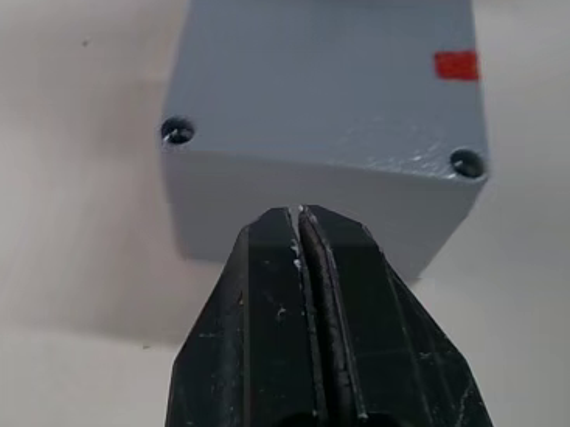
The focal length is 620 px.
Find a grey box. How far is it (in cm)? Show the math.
Location: (323, 84)
Opposite edges: (169, 88), (481, 119)
Apparent size = √((481 - 169)² + (119 - 88)²) = 314 px
Actual size ≈ 6.9 cm
Distance = focal length · actual size / apparent size = 620 · 6.9 / 314 = 13.6 cm
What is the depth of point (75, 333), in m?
0.159
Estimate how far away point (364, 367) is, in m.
0.061
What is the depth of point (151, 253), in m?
0.172
